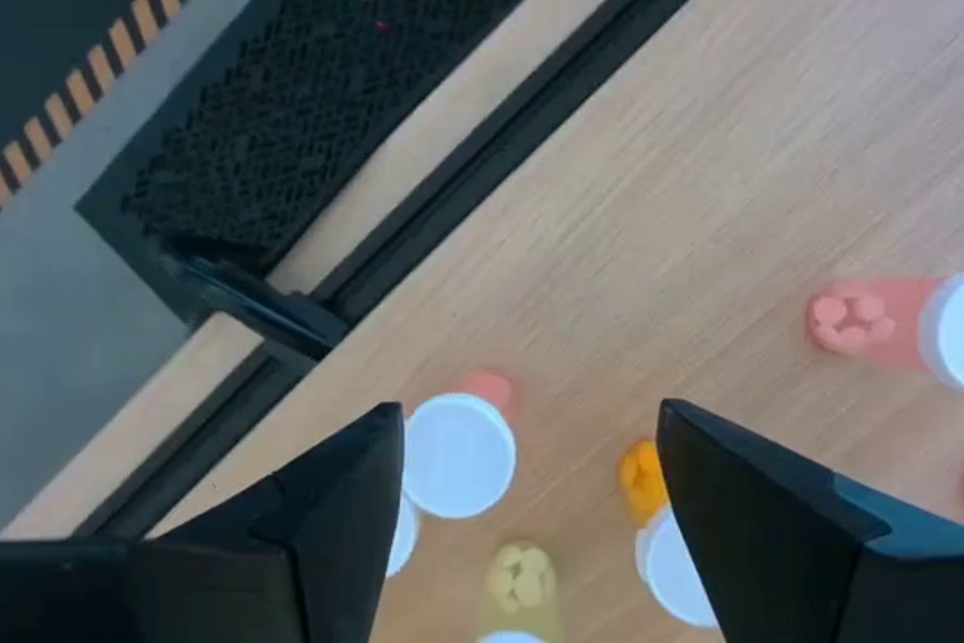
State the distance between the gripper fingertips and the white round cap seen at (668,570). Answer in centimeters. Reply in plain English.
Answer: The Euclidean distance from the gripper fingertips to the white round cap seen at (668,570) is 4.6 cm.
